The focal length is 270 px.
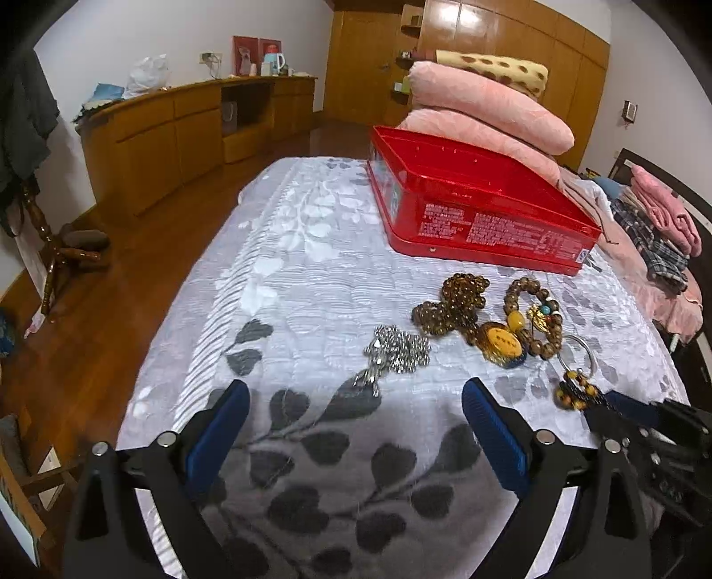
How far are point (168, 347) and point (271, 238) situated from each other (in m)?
0.119

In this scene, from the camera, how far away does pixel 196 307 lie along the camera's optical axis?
0.503 ft

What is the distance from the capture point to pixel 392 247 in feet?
0.729

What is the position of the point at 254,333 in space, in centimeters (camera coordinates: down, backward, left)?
(1.7, -14.7, 5.7)

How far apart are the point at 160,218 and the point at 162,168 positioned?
0.903 feet

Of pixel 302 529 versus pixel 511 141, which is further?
pixel 511 141

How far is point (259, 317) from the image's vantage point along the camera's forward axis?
0.155m

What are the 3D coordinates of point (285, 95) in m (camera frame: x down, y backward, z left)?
(-1.714, -1.729, 0.581)

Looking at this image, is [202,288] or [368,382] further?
[202,288]

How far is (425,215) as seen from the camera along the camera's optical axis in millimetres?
192

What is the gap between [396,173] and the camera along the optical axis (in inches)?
8.02

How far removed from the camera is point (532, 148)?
28.53 inches

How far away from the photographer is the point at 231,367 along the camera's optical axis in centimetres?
12.9

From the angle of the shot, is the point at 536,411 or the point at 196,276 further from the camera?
the point at 196,276

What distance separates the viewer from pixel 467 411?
0.105m

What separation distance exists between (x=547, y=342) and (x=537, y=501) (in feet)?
0.495

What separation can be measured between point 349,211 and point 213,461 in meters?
0.238
